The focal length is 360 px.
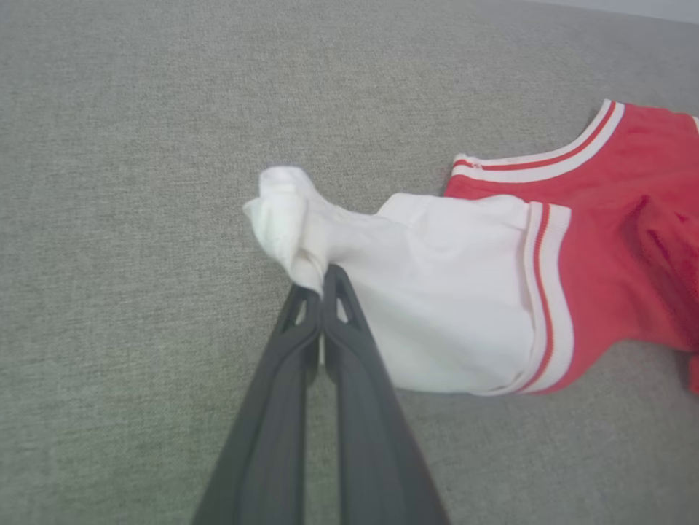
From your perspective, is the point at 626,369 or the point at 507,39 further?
the point at 507,39

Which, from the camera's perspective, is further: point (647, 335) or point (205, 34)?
point (205, 34)

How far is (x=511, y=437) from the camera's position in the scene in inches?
5.95

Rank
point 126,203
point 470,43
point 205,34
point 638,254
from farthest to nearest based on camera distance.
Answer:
point 470,43
point 205,34
point 638,254
point 126,203

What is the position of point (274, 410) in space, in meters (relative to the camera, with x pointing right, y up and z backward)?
(-0.013, -0.026, -0.063)

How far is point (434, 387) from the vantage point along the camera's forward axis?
0.138 m

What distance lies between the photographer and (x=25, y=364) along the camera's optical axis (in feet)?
0.411

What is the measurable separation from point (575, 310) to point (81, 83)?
0.919 ft

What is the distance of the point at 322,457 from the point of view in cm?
13.4

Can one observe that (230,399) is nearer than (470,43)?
Yes

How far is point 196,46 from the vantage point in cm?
21.7

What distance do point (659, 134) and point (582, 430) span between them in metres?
0.216

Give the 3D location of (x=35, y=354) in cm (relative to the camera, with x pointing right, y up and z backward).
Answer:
(-11.9, -3.5, -12.7)

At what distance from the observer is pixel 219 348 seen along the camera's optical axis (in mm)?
140

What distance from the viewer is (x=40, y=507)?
0.111 metres

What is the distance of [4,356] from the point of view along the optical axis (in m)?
0.125

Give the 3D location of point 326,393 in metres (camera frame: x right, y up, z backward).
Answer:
(-0.009, -0.052, -0.143)

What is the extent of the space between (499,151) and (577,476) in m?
0.169

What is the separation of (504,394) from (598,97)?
0.239 metres

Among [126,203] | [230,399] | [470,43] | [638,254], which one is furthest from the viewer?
[470,43]

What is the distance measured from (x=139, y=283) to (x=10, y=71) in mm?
164

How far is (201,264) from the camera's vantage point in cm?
15.2

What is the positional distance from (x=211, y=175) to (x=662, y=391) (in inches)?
9.58
